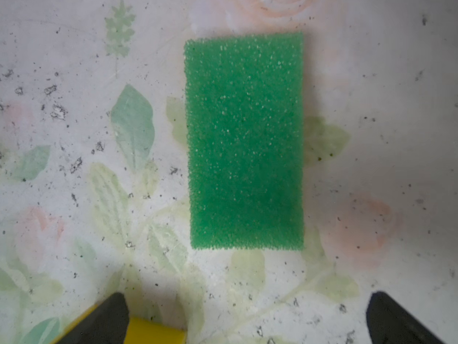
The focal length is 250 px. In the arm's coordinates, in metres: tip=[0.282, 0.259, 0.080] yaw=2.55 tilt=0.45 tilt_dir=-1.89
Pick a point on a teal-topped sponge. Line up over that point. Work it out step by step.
Teal-topped sponge: pixel (246, 141)
Spot straight below the gripper: (256, 254)
Gap right in the image ~ -0.006 m
Gap up in the image ~ 0.061 m
Image right, in the arm's axes = (cos(yaw), sin(yaw)) = (cos(2.55), sin(2.55)) = (-0.830, 0.558)
Image up, in the arm's axes = (-sin(yaw), cos(yaw)) = (-0.558, -0.830)
Move = gap right * image right + gap up * image up = -0.006 * (-0.830, 0.558) + 0.061 * (-0.558, -0.830) = (-0.029, -0.054) m
Target = tip + move = (0.282, 0.259) + (-0.029, -0.054) = (0.253, 0.205) m
Distance to move = sqrt((-0.029)**2 + (-0.054)**2) = 0.061 m
Lined up already (within 0.02 m)? 0.061 >= 0.02, so no
